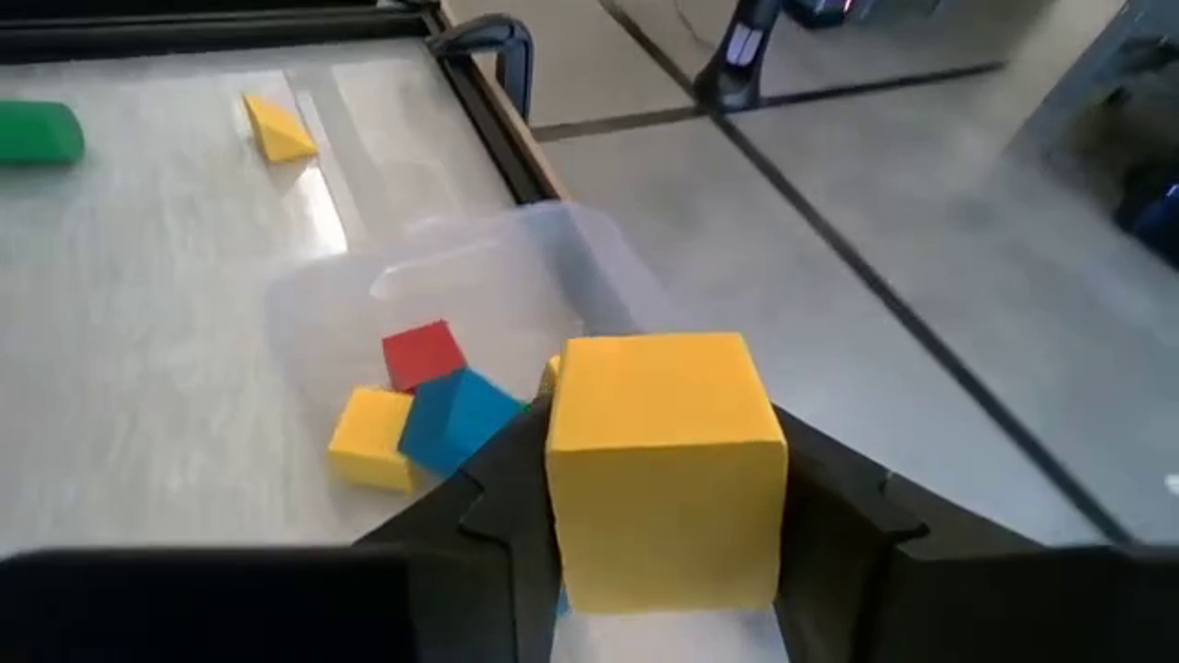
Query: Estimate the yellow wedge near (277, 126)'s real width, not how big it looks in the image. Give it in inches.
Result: 1.0
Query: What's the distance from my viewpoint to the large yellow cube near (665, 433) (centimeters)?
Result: 8.0
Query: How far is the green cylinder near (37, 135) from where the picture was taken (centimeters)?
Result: 32.1
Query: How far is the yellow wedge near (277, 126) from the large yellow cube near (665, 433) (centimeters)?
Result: 36.8
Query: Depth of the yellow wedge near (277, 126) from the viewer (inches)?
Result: 14.1
